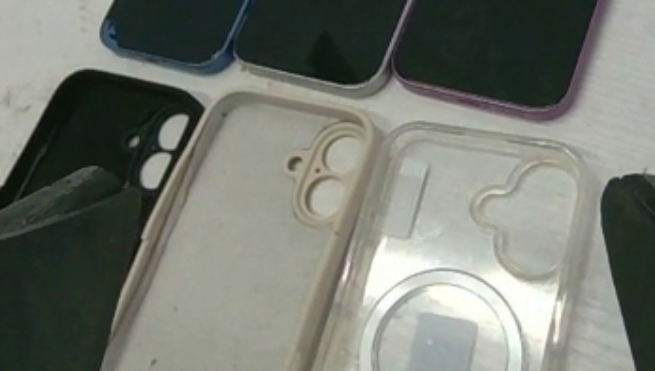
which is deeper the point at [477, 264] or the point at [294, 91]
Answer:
The point at [294, 91]
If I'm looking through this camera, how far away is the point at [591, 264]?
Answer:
265 millimeters
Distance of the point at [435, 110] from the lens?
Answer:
304 millimeters
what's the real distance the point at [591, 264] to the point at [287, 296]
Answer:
105 millimeters
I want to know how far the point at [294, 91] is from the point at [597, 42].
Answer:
120 millimeters
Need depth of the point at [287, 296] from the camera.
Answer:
296 millimeters
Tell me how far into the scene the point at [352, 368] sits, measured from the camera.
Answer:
282 millimeters
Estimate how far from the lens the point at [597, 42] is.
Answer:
290 millimeters
